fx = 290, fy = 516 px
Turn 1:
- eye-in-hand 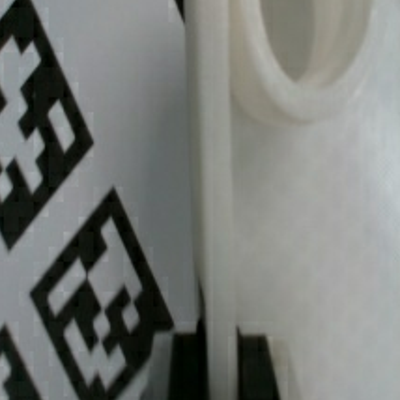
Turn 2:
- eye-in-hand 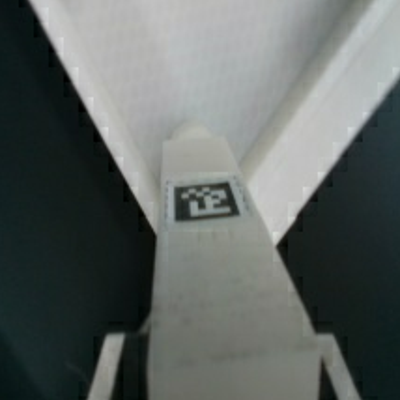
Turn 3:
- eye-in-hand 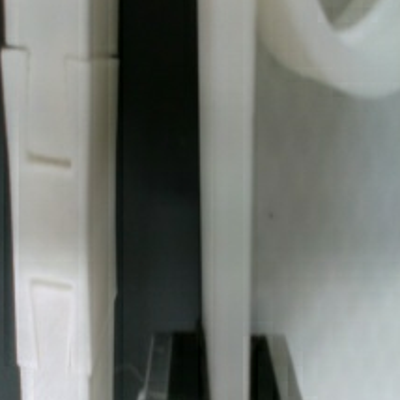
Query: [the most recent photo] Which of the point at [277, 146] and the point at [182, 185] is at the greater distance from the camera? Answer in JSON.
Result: {"value": "point at [182, 185]"}
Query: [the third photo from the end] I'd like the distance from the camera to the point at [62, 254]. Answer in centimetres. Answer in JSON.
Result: {"value_cm": 14.2}
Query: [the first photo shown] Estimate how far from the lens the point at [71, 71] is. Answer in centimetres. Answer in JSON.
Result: {"value_cm": 13.8}
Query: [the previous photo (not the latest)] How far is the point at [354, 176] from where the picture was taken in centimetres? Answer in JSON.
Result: {"value_cm": 19.5}
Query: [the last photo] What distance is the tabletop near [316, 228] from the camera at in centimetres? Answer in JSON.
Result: {"value_cm": 8.5}
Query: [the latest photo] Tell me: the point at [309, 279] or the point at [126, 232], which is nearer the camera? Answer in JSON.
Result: {"value": "point at [309, 279]"}
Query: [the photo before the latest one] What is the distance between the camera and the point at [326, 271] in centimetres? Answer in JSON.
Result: {"value_cm": 20.3}
